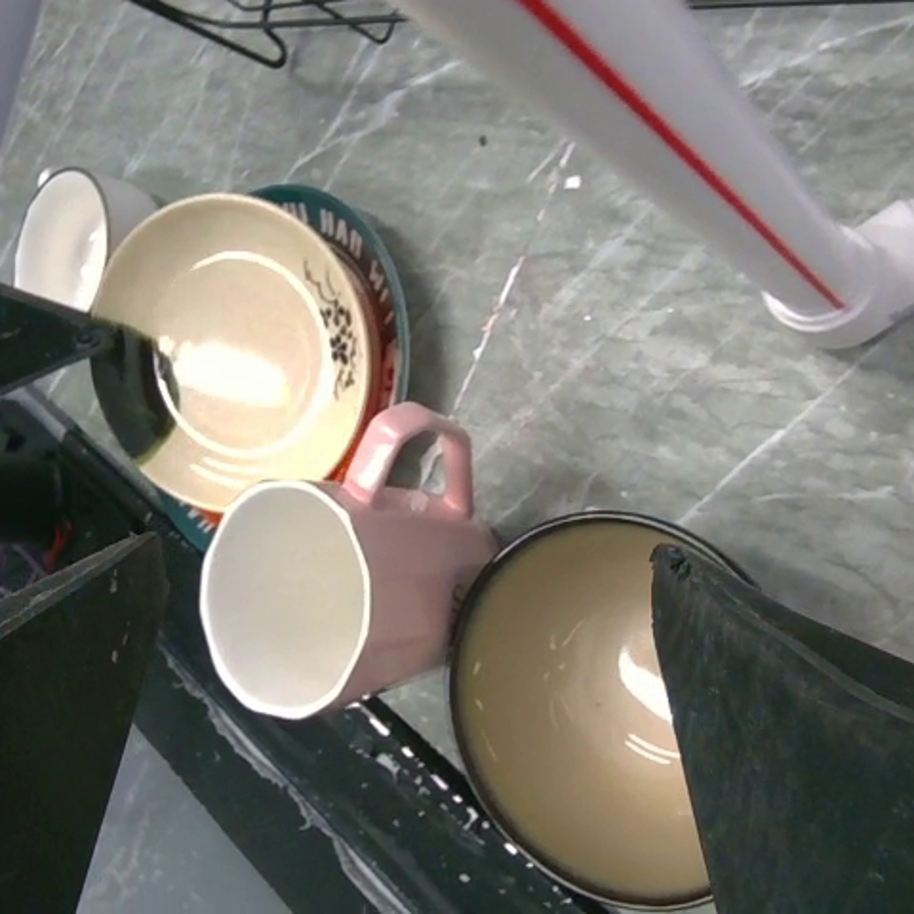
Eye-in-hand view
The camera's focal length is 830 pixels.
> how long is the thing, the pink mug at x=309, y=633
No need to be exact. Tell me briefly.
Best guess, 11 centimetres.
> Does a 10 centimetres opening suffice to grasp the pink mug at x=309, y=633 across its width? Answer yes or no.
Yes.
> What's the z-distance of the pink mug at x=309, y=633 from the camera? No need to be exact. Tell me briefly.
32 centimetres or so.
